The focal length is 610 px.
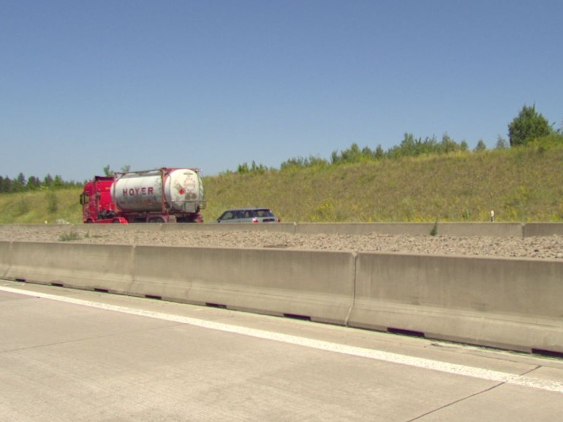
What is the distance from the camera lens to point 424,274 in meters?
7.68

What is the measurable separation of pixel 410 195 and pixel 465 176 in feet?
12.2

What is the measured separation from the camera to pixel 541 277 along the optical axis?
646cm

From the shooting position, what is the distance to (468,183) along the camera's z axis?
37.3 meters

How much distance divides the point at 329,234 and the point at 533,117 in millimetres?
33499

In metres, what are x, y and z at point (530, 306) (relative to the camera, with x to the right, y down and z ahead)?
(2.77, 1.04, 6.56)

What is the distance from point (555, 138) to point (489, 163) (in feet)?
16.0

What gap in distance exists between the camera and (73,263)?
14.7m

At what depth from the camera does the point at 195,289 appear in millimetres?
11132

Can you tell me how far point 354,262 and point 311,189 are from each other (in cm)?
3906

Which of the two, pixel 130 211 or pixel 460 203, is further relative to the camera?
pixel 130 211

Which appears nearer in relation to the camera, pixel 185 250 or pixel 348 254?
pixel 348 254

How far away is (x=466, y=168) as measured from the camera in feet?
128

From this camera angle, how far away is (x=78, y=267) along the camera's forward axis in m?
14.5

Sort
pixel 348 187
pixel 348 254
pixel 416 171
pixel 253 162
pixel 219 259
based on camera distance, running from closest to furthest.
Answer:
pixel 348 254
pixel 219 259
pixel 416 171
pixel 348 187
pixel 253 162

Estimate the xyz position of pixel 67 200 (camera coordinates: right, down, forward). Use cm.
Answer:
(-2691, -130, 8072)

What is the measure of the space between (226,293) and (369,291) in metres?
3.04

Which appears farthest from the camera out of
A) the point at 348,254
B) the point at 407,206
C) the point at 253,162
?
the point at 253,162

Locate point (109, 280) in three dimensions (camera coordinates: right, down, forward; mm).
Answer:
(-3596, 1442, 13368)

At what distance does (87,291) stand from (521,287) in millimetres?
9651

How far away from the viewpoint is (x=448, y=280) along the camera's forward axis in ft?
24.2

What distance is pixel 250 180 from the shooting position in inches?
2214

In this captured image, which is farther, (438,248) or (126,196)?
(126,196)
